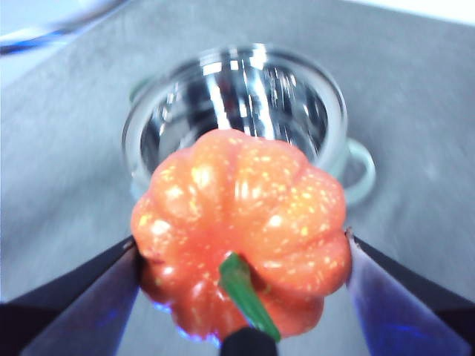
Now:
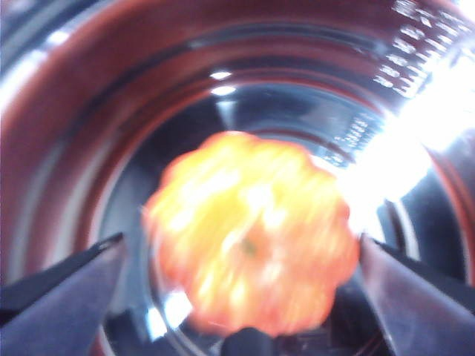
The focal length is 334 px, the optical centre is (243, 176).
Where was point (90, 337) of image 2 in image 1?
on the gripper
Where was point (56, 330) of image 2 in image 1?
on the gripper
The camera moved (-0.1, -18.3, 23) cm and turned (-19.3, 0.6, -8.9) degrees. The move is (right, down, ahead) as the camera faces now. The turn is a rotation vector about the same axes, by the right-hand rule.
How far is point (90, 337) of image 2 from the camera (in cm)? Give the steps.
Same point in image 1: it moves with the camera, so can't triangulate
Depth ≈ 10.3 cm
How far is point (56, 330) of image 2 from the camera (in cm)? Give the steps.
Same point in image 1: it moves with the camera, so can't triangulate
Depth ≈ 8.7 cm
